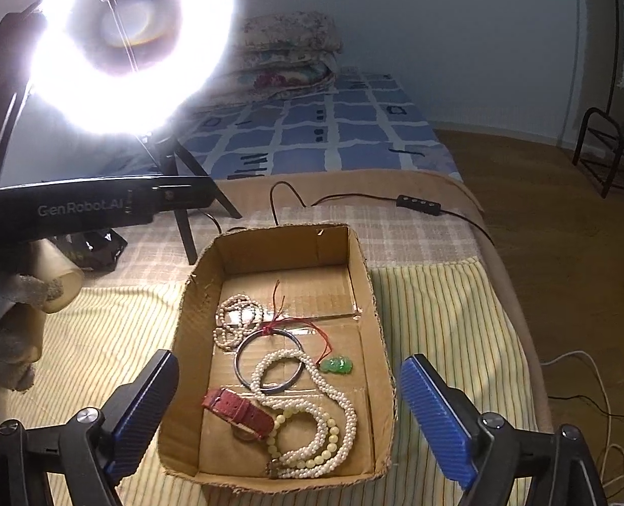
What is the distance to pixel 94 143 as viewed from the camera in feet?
2.598

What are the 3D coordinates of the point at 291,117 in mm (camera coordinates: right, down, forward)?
(-54, -403, 865)

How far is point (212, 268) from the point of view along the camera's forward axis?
1.144 ft

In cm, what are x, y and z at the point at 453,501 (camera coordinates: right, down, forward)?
(12.6, 20.5, 17.9)

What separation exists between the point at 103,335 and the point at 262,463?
267 millimetres

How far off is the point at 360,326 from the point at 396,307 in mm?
48

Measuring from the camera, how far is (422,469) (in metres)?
0.205

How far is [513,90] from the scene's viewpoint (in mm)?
1291

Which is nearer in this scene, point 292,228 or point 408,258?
point 292,228

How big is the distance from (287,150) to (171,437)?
0.630 metres

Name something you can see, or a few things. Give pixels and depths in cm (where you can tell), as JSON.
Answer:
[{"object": "cardboard box", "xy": [372, 321], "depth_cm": 26.6}, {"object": "metal bangle", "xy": [269, 360]}, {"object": "red cord", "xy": [266, 328]}, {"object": "striped cloth", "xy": [446, 320], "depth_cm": 30.7}]

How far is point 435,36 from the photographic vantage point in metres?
1.179

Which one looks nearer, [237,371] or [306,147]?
[237,371]

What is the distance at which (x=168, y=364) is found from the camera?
0.325 feet

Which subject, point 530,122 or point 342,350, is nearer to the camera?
point 342,350

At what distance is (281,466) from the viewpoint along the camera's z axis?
21.2cm

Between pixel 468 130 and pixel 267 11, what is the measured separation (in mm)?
1226

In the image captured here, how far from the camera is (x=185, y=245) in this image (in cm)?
42.4
